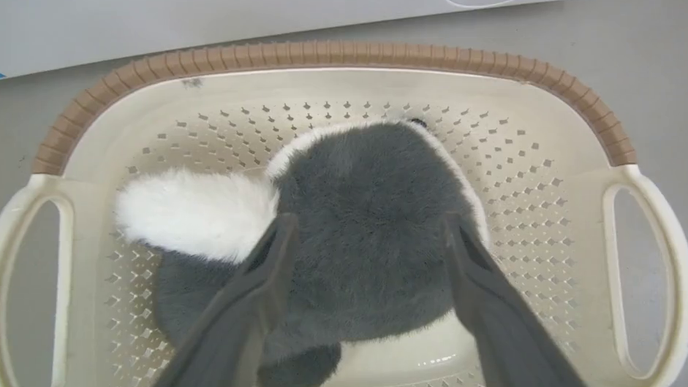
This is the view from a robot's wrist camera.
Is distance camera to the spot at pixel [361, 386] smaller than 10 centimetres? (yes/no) No
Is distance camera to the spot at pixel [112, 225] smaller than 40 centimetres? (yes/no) Yes
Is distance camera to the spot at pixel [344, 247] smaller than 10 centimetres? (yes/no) No
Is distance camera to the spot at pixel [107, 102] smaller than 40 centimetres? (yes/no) Yes
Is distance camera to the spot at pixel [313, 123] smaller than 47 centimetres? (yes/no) Yes
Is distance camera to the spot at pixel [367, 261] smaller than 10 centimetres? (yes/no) No
